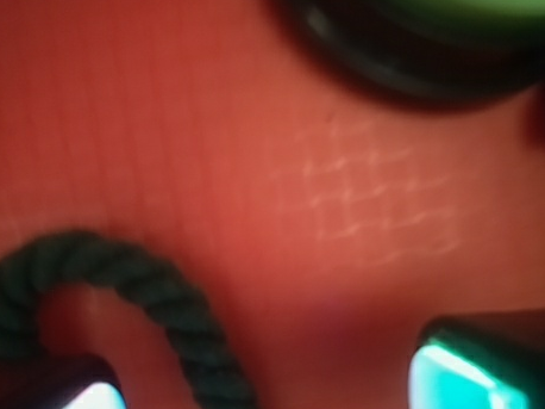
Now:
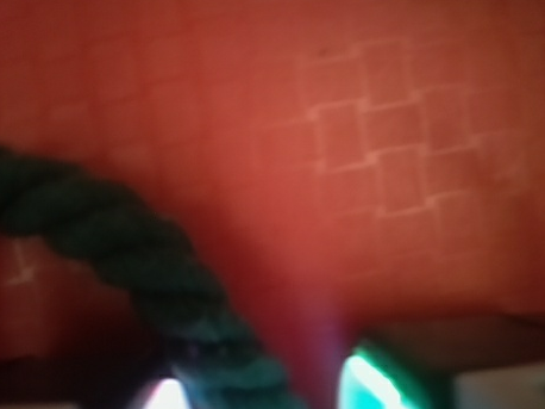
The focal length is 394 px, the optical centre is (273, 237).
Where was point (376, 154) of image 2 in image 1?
[355, 228]
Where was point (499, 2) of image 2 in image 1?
[432, 130]
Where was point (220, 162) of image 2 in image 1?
[258, 234]
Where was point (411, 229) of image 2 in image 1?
[378, 275]
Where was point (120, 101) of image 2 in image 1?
[194, 196]
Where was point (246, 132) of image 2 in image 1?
[274, 215]
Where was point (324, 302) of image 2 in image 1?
[324, 322]
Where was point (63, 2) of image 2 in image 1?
[156, 131]
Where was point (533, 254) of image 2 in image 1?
[459, 290]
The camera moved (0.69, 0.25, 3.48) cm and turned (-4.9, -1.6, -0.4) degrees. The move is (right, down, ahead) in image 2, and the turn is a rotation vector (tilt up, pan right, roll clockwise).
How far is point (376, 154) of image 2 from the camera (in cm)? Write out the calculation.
In image 1: (355, 228)
Lens distortion: small
Corrected for the turn = (355, 228) rotated by (4.9, 1.6, 0.4) degrees = (367, 195)
Shift in y = 195 - 154 = 41 px
Pixels from centre = 195 - 237 = -42 px
Depth = (focal length * move down - pixels from centre * move ahead) / shift = (394 * 0.25 - (-42) * 3.48) / 41 = (98.5 - (-146.16)) / 41 = 244.66 / 41 = 6.0 cm
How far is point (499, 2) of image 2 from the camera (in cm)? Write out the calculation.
In image 1: (432, 130)
Lens distortion: too large to triangulate
Estimated depth ≈ 5.9 cm
